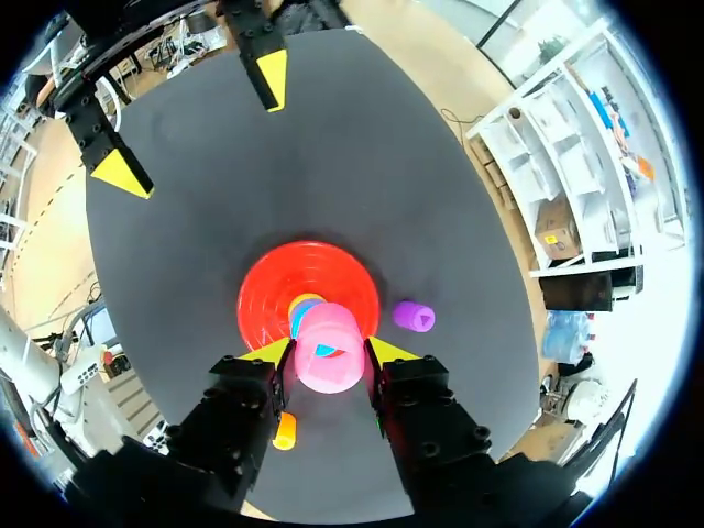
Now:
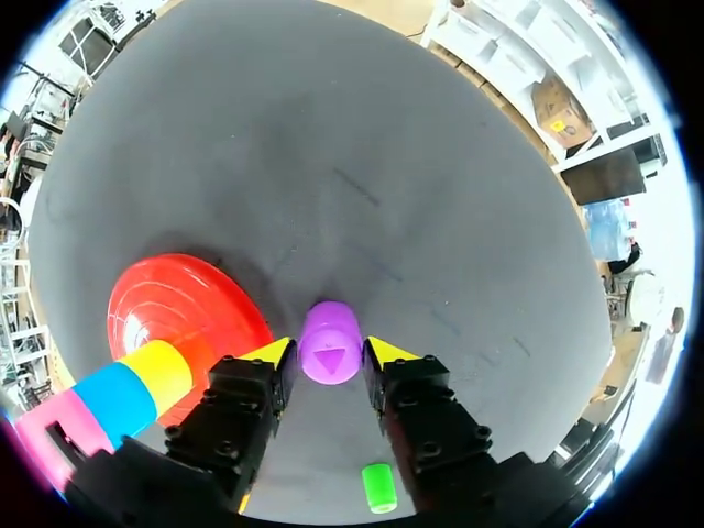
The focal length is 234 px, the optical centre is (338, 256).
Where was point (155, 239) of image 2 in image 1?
[323, 231]
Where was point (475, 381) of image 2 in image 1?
[454, 372]
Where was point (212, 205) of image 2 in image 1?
[371, 232]
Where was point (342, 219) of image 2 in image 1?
[427, 268]
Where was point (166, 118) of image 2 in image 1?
[345, 152]
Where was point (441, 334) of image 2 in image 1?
[447, 337]
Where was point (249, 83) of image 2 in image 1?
[402, 168]
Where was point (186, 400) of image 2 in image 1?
hidden
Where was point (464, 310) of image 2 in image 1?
[459, 329]
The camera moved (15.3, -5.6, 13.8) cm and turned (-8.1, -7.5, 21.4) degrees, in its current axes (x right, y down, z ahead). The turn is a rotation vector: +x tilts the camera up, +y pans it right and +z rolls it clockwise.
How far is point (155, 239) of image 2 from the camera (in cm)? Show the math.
Match in image 1: (323, 231)
Lens distortion: too large to triangulate
Depth by eye ≈ 15.1 cm
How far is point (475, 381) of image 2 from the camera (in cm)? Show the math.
Match in image 1: (454, 372)
Lens distortion: too large to triangulate
Depth by eye ≈ 16.3 cm
